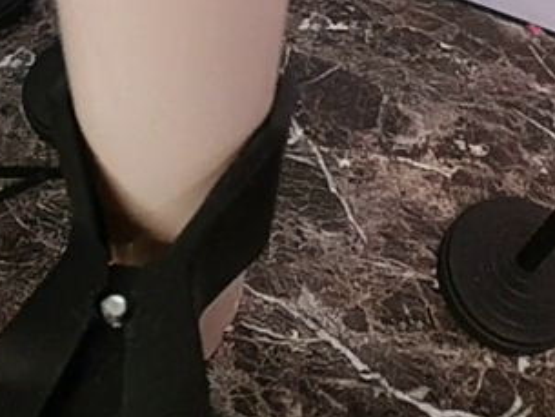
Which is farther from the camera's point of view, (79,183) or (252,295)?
(252,295)

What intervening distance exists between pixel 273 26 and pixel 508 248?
35.4 centimetres

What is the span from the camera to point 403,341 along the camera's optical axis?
375 mm

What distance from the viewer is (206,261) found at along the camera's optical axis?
9.8 cm

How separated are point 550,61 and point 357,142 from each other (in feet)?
0.738

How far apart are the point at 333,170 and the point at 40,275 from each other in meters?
0.209

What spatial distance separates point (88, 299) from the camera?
0.086m

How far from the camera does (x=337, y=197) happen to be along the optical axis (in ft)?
1.395

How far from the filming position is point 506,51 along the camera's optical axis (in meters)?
0.526

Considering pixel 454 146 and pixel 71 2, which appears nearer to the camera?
pixel 71 2

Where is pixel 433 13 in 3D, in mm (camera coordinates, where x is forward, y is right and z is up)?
(541, 147, 172)

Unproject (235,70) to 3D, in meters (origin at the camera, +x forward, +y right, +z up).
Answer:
(0.083, -0.006, 0.019)

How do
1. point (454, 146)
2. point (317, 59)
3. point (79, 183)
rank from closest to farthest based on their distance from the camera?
1. point (79, 183)
2. point (454, 146)
3. point (317, 59)

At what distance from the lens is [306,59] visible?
49.1 centimetres

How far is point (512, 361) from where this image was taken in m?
0.376

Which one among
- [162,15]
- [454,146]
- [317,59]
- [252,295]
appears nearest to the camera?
[162,15]

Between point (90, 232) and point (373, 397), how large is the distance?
0.295m

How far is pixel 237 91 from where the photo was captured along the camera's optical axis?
0.283ft

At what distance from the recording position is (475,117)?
0.479 m

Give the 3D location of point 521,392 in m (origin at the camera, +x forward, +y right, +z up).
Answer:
(0.366, 0.155, -0.116)

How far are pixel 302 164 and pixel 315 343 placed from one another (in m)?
0.129

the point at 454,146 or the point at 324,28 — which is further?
the point at 324,28

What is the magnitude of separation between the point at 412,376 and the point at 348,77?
9.33 inches
